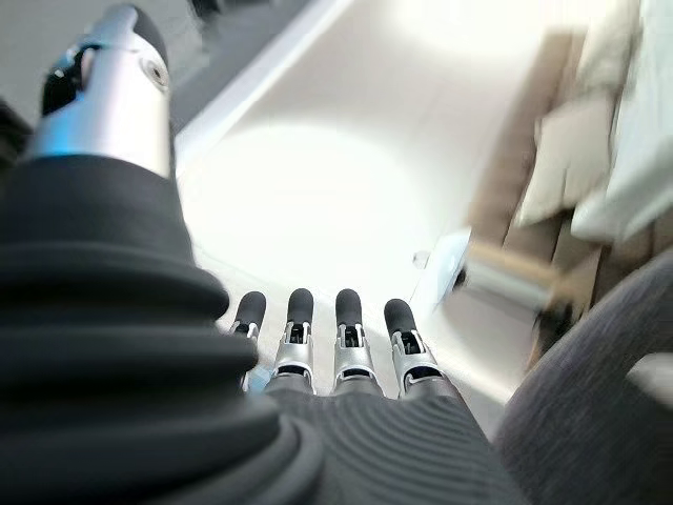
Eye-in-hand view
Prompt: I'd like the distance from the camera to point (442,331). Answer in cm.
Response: 145.3cm.

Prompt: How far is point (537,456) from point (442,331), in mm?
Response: 1177mm.

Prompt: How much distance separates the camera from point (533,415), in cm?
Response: 36.1cm.

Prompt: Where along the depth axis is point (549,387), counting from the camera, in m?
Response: 0.357m.

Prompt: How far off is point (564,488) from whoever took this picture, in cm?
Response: 31.7cm.

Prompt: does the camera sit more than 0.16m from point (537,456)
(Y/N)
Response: Y.

